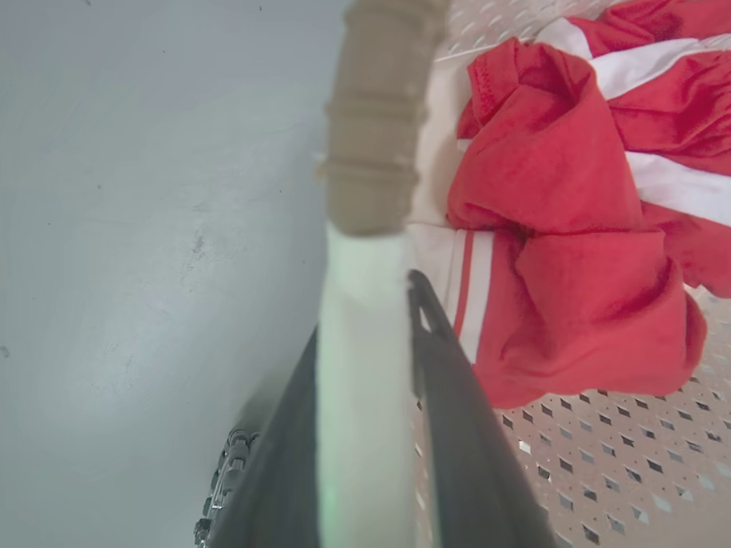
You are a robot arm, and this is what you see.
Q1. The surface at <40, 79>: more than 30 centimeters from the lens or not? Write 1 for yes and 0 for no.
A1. 1

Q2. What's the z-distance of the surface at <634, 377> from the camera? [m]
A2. About 0.177 meters

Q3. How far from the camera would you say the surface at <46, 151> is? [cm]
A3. About 39.8 centimeters

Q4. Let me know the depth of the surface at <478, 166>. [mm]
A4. About 177 millimeters

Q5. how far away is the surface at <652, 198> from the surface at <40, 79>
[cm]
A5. About 51.5 centimeters

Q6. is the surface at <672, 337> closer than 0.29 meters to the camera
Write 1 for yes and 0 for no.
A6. 1

